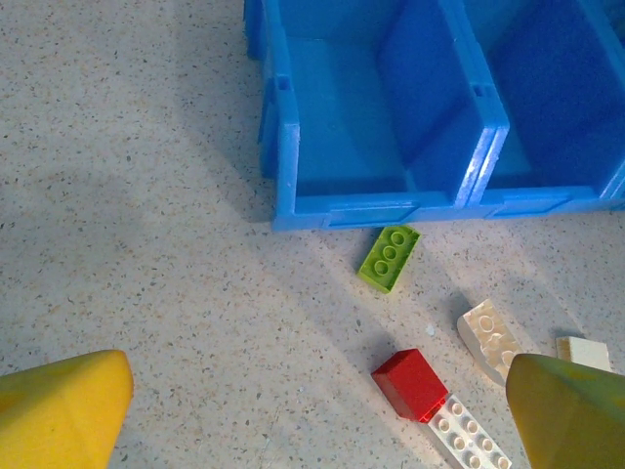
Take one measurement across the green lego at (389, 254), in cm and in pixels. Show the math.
True size ≈ 3.0 cm
Endpoints: (374, 246), (405, 264)
Size in pixels = √((405 - 374)² + (264 - 246)²) = 36 px
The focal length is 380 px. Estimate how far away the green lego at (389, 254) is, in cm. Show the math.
Depth = focal length × true size / size in pixels = 380 × 3.0 / 36 = 31.7 cm
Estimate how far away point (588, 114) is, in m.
0.35
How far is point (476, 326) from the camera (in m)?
0.31
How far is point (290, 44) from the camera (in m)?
0.39
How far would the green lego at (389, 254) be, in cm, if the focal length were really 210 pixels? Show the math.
Depth = focal length × true size / size in pixels = 210 × 3.0 / 36 = 17.5 cm
